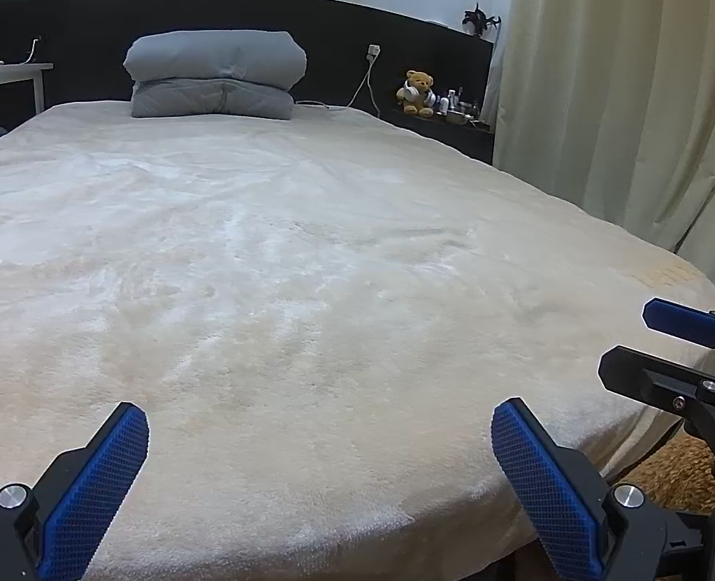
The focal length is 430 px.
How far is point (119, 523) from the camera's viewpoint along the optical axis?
17.6 cm

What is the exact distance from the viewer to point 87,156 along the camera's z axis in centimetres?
70.2

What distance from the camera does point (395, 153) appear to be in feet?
3.51

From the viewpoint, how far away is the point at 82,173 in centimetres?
59.3

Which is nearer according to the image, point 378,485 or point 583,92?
point 378,485

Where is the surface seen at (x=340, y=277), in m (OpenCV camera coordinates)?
(-0.016, -0.012, 0.402)

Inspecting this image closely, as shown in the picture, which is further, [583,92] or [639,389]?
[583,92]

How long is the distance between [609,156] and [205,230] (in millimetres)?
1627

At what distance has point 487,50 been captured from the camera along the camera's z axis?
2.24 meters

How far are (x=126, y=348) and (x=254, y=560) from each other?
0.16 metres

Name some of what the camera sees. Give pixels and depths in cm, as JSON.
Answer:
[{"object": "bed", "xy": [251, 277], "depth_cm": 38.6}]

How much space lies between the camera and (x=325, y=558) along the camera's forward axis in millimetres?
219

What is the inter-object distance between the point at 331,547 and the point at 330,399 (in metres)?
0.10

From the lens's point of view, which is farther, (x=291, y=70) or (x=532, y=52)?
(x=532, y=52)

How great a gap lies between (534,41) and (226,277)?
6.863 feet

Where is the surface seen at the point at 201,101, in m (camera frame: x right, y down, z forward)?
(-0.554, -0.687, 1.387)

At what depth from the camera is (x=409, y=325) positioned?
0.36 m

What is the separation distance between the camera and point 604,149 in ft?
4.92
